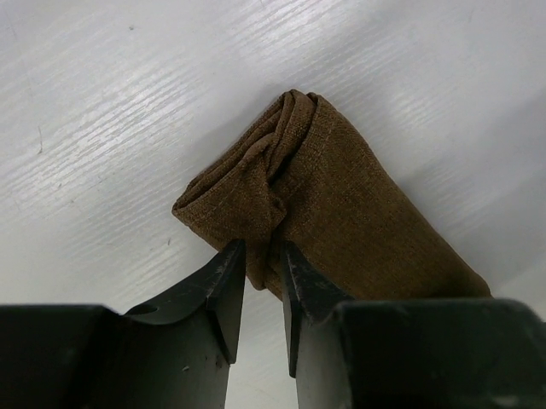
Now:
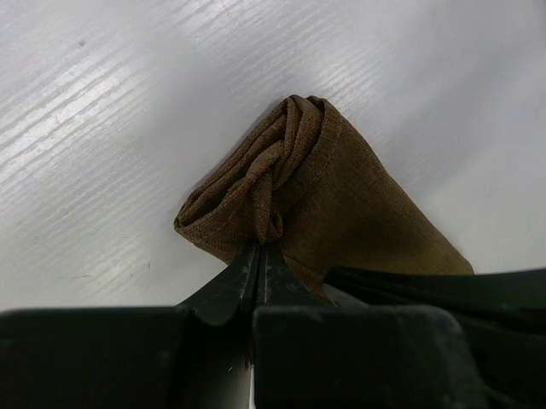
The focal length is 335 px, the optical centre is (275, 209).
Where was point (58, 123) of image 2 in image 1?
[103, 97]
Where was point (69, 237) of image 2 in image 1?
[100, 204]
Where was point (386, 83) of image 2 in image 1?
[417, 86]
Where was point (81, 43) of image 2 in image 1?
[130, 28]
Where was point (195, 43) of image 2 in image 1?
[231, 34]
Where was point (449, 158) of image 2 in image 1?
[481, 171]
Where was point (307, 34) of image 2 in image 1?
[338, 32]
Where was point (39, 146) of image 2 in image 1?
[85, 117]
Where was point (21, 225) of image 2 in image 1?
[61, 188]
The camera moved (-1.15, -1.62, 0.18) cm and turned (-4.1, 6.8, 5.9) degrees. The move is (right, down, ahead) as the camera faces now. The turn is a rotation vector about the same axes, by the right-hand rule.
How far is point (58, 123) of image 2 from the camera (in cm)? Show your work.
Same point in image 1: (103, 97)
Lens distortion: small
Without the rotation = (103, 97) rotated by (4.1, -6.8, -5.9) degrees = (30, 83)
Parallax in y = 83 − 123 = -40 px
Pixels from centre = 83 − 209 = -126 px
Depth = (focal length × move down − pixels from centre × move ahead) / parallax = (335 × (-1.62) − (-126) × 0.18) / (-40) = (-542.7 − (-22.68)) / (-40) = -520.02 / (-40) = 13.0 cm
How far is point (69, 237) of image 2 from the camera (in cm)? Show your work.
Same point in image 1: (100, 204)
Lens distortion: small
Without the rotation = (100, 204) rotated by (4.1, -6.8, -5.9) degrees = (45, 200)
Parallax in y = 200 − 237 = -37 px
Pixels from centre = 200 − 209 = -9 px
Depth = (focal length × move down − pixels from centre × move ahead) / parallax = (335 × (-1.62) − (-9) × 0.18) / (-37) = (-542.7 − (-1.62)) / (-37) = -541.08 / (-37) = 14.6 cm
